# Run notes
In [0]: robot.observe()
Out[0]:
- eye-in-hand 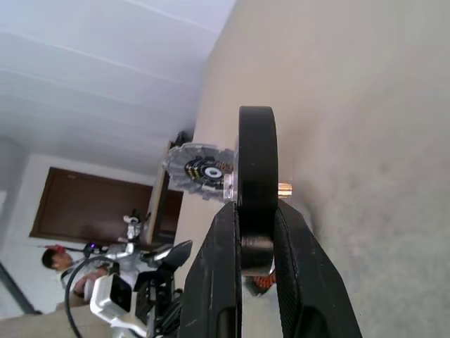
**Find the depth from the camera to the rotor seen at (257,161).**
9.2 cm

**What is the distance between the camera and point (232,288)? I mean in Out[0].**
6.2 cm

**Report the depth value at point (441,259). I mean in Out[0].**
12.6 cm

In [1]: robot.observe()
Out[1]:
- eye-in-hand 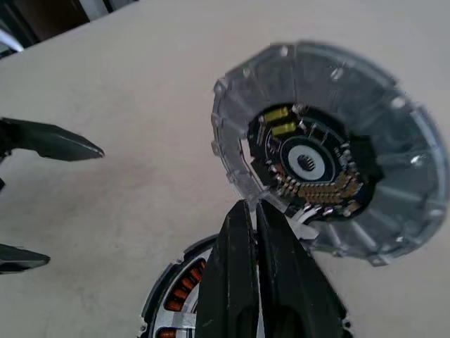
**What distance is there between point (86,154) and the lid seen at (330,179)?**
15.8 cm

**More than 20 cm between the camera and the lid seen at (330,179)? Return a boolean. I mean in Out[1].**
False

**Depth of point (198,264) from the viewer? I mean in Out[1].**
13.2 cm

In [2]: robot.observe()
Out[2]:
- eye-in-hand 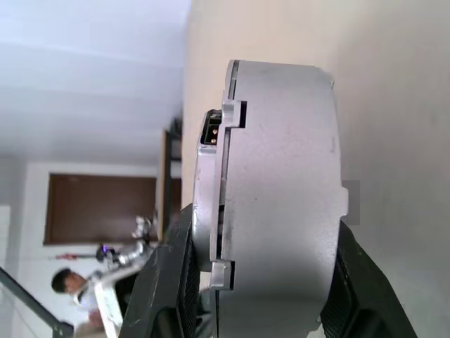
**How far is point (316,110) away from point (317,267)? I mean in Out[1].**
4.9 cm

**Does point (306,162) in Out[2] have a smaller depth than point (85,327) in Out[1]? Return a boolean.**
True

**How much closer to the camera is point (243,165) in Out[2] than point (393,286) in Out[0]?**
8.1 cm

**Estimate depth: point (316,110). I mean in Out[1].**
9.1 cm

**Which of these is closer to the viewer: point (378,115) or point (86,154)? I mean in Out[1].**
Point (378,115)

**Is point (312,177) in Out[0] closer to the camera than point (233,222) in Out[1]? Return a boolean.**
False

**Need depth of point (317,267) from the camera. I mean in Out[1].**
6.9 cm

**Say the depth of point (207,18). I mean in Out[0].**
80.4 cm

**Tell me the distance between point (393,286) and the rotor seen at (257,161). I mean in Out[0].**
11.6 cm

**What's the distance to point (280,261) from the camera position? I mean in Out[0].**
7.8 cm

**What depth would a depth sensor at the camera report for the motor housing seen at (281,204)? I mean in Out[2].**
6.2 cm

